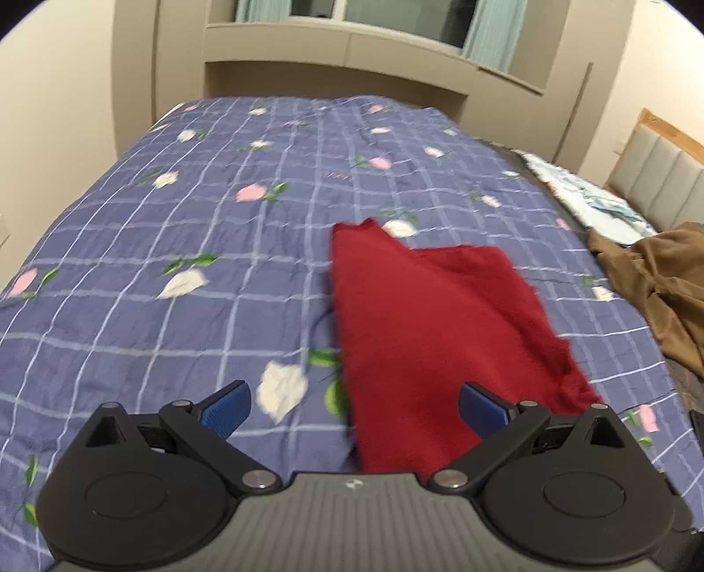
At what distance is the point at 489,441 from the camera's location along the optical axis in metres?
0.073

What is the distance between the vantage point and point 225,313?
11.11 inches

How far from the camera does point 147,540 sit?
3.5cm

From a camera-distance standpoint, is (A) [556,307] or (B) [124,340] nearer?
(B) [124,340]

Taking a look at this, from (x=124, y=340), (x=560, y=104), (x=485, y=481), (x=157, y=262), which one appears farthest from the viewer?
(x=560, y=104)

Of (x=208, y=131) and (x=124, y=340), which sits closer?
(x=124, y=340)

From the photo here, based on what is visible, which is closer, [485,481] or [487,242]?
[485,481]

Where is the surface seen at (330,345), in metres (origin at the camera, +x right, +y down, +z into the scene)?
(-0.021, 0.035, 0.276)

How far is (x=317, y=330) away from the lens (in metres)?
0.286

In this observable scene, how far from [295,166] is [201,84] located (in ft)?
3.984

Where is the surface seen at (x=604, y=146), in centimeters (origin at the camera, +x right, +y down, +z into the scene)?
(160.8, -101.9, 145.1)

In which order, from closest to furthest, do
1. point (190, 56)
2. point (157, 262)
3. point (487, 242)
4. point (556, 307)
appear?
point (157, 262), point (556, 307), point (487, 242), point (190, 56)

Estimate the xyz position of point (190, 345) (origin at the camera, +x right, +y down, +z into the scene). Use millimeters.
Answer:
(-140, 35, 252)

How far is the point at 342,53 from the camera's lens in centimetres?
119.4

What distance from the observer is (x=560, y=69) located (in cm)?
121.0

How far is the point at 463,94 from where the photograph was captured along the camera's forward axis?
4.509 ft

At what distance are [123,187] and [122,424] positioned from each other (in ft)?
1.700

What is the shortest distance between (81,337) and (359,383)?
0.850 feet

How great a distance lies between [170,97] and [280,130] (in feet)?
3.540

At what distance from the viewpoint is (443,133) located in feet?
2.834

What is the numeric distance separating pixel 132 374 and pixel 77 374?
5.8 centimetres

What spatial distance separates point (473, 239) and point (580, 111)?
74.82 inches

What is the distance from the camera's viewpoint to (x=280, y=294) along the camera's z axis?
313 mm
